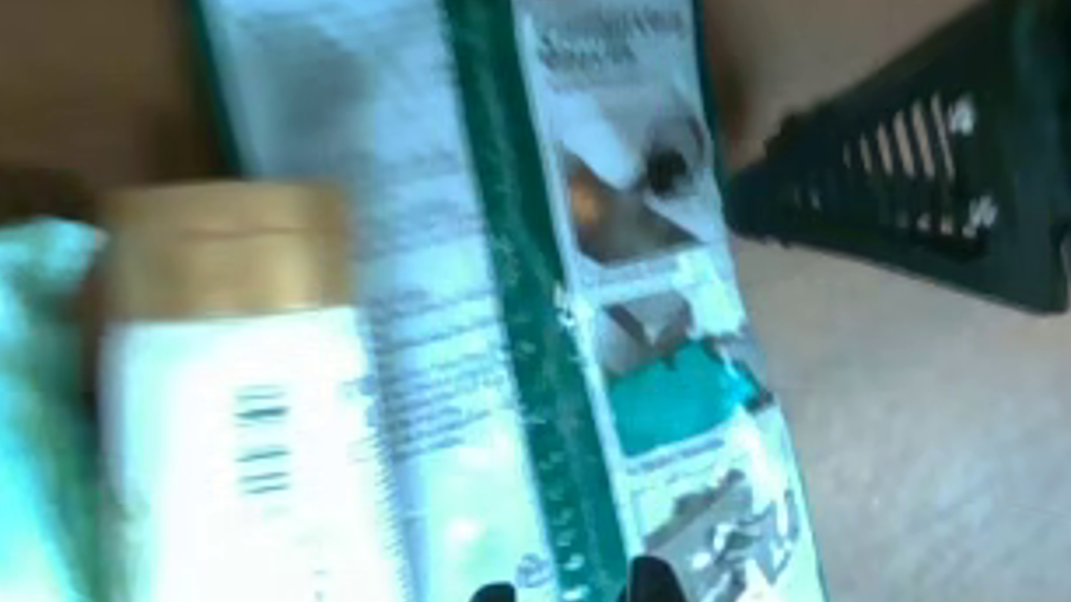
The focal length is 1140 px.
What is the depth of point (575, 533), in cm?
27.9
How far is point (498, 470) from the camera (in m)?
0.271
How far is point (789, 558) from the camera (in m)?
0.309
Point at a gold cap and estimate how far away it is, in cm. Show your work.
Position in the image: (229, 250)
Edge pixels: (111, 255), (348, 244)
Apparent size = √((348 - 111)² + (255 - 244)²) = 237 px
Physical size ≈ 4.6 cm
Distance from the camera = focal length × physical size / apparent size = 1140 × 4.6 / 237 = 22.1 cm
